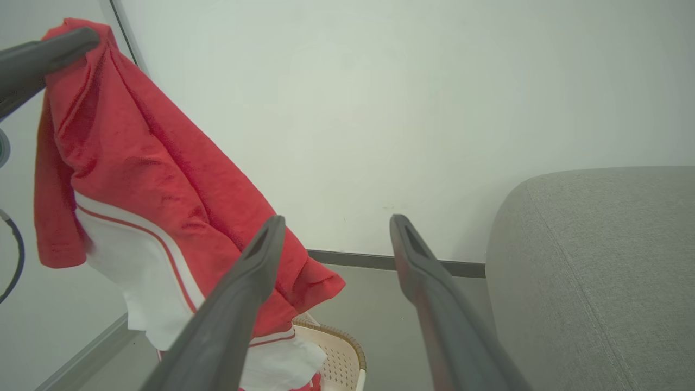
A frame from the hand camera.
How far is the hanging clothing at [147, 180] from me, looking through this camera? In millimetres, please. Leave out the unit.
157

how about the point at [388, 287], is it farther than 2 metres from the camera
no

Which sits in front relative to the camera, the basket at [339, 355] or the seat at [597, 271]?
seat

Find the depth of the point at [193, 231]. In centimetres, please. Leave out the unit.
17

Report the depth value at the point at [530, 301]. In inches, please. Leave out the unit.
13

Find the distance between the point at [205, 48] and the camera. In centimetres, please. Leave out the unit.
62

